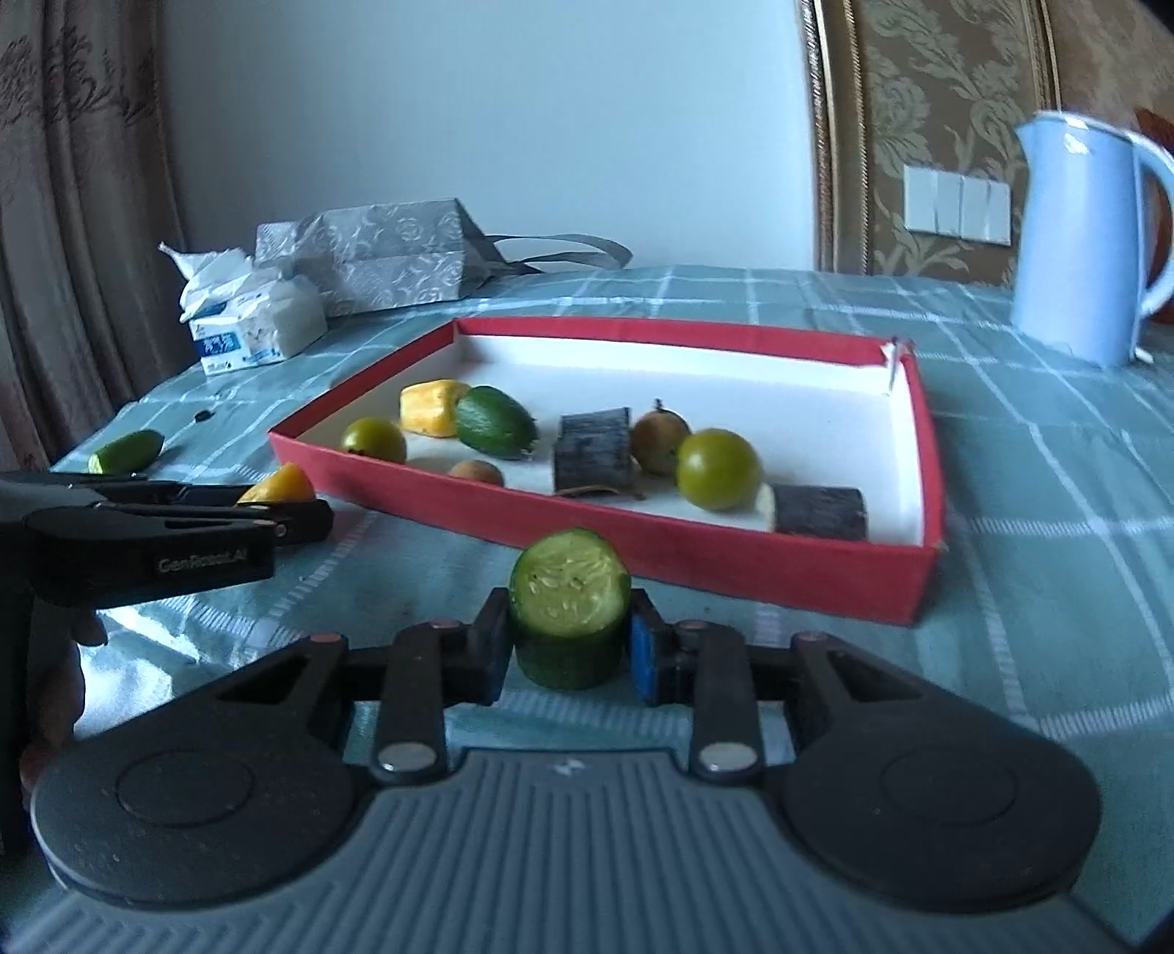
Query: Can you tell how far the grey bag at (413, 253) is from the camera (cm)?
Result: It's 56.4 cm away.
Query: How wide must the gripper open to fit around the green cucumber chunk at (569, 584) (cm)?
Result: About 2.7 cm, judging by the image.
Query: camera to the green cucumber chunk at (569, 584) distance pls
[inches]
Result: 5.0 in, roughly.
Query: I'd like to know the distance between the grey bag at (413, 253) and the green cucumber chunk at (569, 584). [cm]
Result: Somewhere around 53.9 cm.
